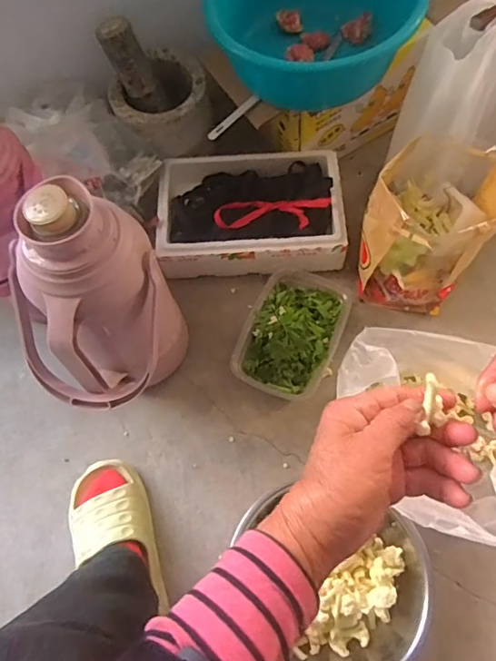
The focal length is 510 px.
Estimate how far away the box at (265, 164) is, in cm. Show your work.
Edges: (157, 218), (344, 209)
Physical size ≈ 32.4 cm
Size in pixels = √((344 − 157)² + (218 − 209)²) = 187 px
Depth = focal length × physical size ÷ size in pixels = 510 × 32.4 ÷ 187 = 88.4 cm
